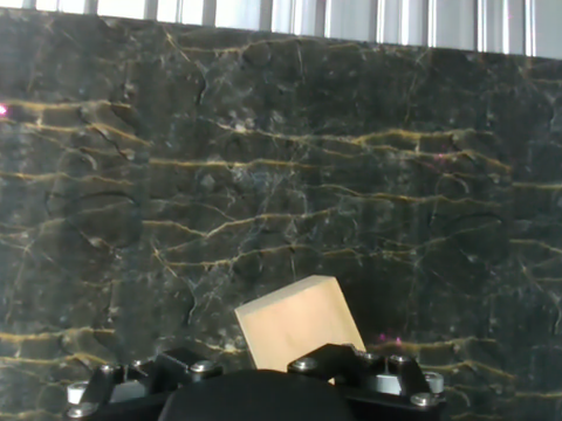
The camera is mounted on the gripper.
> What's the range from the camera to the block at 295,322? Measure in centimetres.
29.8 centimetres.
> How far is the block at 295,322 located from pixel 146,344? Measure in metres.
0.107 metres.
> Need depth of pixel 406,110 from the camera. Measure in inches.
15.3 inches.
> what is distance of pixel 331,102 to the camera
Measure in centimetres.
37.9 centimetres.
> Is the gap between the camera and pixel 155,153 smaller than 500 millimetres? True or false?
True.
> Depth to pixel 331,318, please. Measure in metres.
0.300 metres.
